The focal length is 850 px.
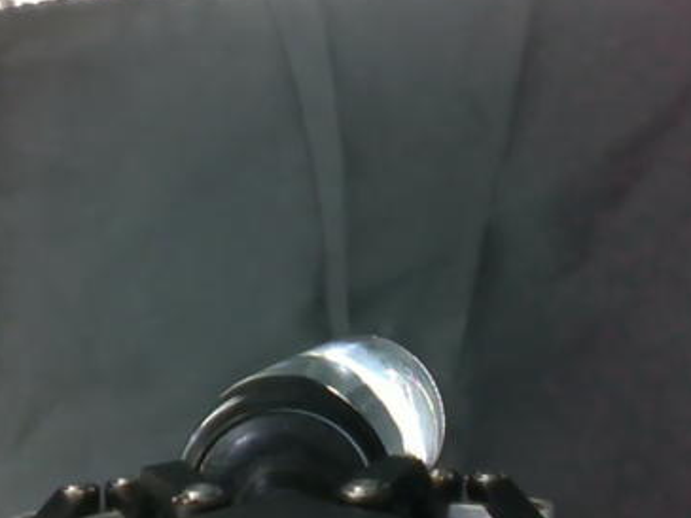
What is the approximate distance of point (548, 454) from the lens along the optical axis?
325 mm

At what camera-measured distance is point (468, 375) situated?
0.334 meters

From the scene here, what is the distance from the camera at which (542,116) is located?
0.318 m

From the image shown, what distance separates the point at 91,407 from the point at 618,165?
253 mm

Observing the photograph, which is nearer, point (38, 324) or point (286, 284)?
point (286, 284)

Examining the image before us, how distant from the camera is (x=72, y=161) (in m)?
0.390

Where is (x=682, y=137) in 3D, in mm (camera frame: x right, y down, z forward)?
(116, -42, 303)

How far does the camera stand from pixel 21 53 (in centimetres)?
39.4

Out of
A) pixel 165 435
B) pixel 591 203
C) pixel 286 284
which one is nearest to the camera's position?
pixel 591 203

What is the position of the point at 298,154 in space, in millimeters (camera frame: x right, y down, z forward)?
(-20, -43, 351)

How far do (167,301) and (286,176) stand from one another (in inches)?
3.15

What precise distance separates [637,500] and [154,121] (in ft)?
0.806

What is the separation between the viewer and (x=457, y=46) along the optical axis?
326 mm

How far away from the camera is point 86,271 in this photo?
0.392 m

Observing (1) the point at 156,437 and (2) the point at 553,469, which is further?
(1) the point at 156,437

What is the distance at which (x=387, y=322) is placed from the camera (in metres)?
0.344

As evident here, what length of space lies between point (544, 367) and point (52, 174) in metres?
0.237

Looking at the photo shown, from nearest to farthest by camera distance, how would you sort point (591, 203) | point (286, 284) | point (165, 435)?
point (591, 203)
point (286, 284)
point (165, 435)

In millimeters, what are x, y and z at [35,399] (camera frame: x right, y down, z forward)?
(-149, 68, 406)

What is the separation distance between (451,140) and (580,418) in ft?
0.372

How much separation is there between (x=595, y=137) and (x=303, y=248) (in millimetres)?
121

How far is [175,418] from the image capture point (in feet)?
1.247

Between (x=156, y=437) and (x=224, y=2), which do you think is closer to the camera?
(x=224, y=2)
